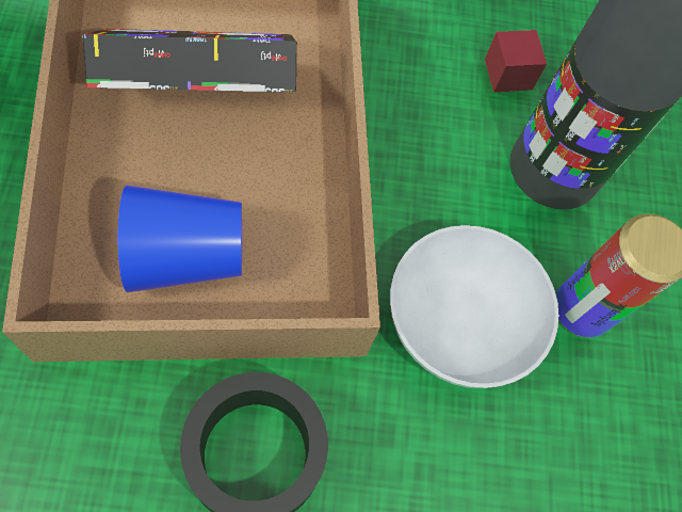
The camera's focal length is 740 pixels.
I'd like to know which is nearer the camera: the cup located at column 177, row 239 or the bowl located at column 473, row 306. -> cup
What's the range from the camera to the cube located at column 515, row 61, in cm? -> 68.6
Distance of pixel column 25, row 91 from the lens, in cm? -> 66.6
Estimate the distance between the camera and pixel column 445, row 266. Give it in cm. -> 62.6
Let me know the depth of pixel column 486, row 285. Give it in cm. -> 62.9
